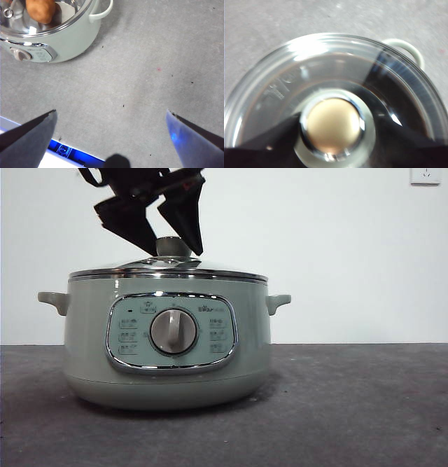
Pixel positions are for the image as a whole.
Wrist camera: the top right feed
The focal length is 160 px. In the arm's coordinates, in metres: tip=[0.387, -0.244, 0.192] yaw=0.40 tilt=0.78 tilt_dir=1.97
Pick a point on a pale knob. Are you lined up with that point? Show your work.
Pale knob: pixel (332, 126)
Going straight down, the gripper lands at: (338, 116)
Gap right in the image ~ -0.004 m
Gap up in the image ~ -0.010 m
Image right, in the arm's axes = (cos(yaw), sin(yaw)) = (cos(0.40), sin(0.40)) = (0.921, 0.389)
Image up, in the arm's axes = (-sin(yaw), cos(yaw)) = (-0.389, 0.921)
Move = gap right * image right + gap up * image up = -0.004 * (0.921, 0.389) + (-0.010) * (-0.389, 0.921) = (0.000, -0.011) m
Target = tip + move = (0.387, -0.244) + (0.000, -0.011) = (0.387, -0.255) m
Distance to move = sqrt(0.000**2 + (-0.011)**2) = 0.011 m
Lined up (within 0.02 m)? 0.011 < 0.02, so yes
